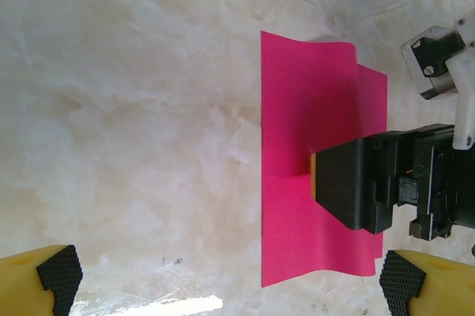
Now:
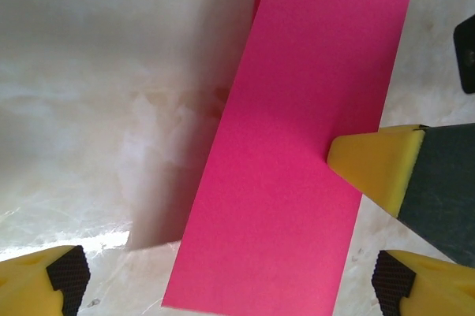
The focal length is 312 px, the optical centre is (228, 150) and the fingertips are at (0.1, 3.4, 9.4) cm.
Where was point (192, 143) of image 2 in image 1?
[248, 144]
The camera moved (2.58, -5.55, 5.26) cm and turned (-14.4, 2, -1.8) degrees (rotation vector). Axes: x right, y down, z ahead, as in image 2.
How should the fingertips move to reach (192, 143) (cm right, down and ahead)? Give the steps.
Match in image 1: (248, 144)
Lens distortion: small
Without the rotation = (248, 144) rotated by (14.4, -2, 1.8) degrees = (239, 64)
Disparity in y = 64 - 143 = -79 px
Pixels from centre = 64 - 150 = -86 px
Depth = (focal length * move down - pixels from centre * move ahead) / disparity = (312 * (-5.55) - (-86) * 5.26) / (-79) = (-1731.6 - (-452.36)) / (-79) = -1279.24 / (-79) = 16.2 cm
Right of the camera = (x - centre x) * depth / focal length = (192 - 228) * 16.2 / 312 = -1.9 cm
Down from the camera = (y - centre y) * depth / focal length = (143 - 150) * 16.2 / 312 = -0.4 cm
Offset = (right, down, depth) - fingertips = (-1.9, -0.4, 16.2) - (0.1, 3.4, 9.4) = (-2.0, -3.8, 6.8) cm
Between the fingers? no
